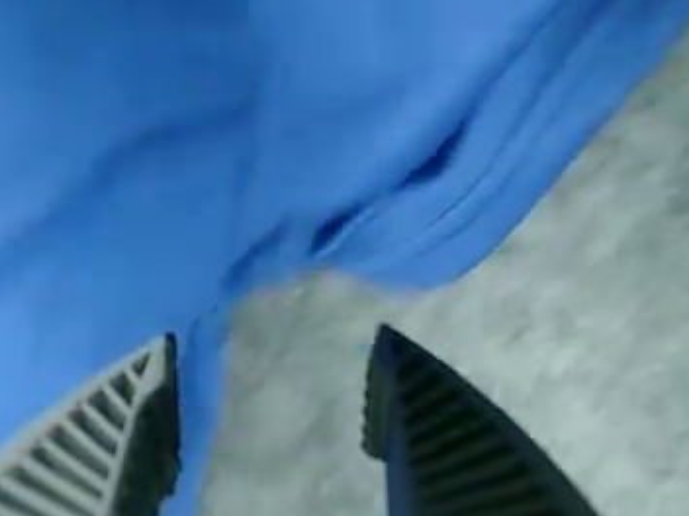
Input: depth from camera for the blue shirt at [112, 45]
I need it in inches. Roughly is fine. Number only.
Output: 8
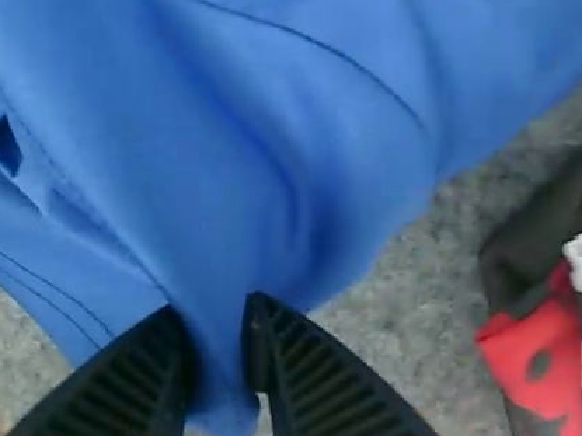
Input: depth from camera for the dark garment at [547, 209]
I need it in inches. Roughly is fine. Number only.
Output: 8
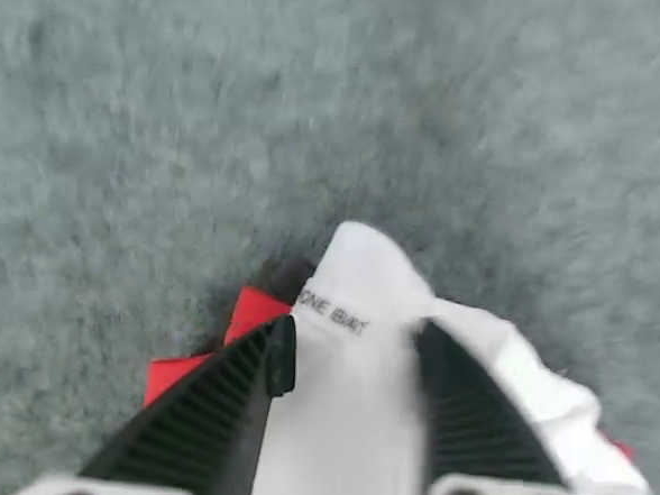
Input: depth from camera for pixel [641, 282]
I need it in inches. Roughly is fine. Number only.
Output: 9
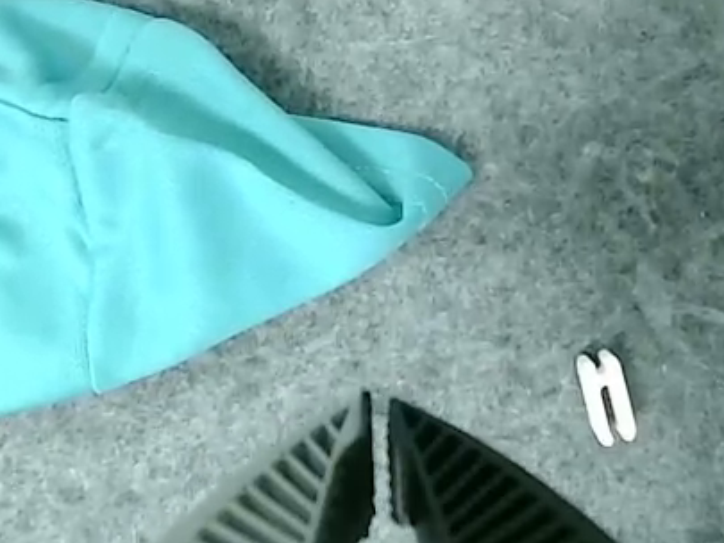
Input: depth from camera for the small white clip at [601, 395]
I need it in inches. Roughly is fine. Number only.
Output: 7
